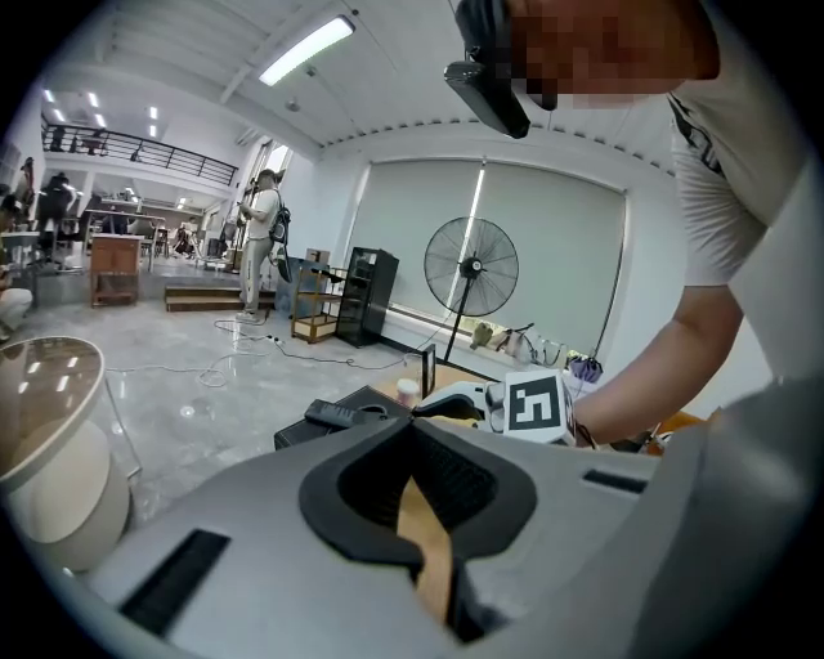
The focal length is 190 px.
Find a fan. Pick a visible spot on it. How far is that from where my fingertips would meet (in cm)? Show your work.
Where the fingertips would meet: at (422, 413), depth ≈ 11.0 cm
Fan: at (470, 259), depth ≈ 147.5 cm
Forward = object depth - fingertip depth = 147.5 - 11.0 = 136.5 cm
Right of the fingertips ≈ 48.3 cm
Down from the fingertips ≈ -56.6 cm
Straight-line distance = √(forward² + right² + down²) = √(136.5² + 48.3² + (-56.6)²) = 155.5 cm
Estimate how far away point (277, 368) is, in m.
1.237
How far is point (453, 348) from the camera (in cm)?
207.3
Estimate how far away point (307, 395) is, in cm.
108.3
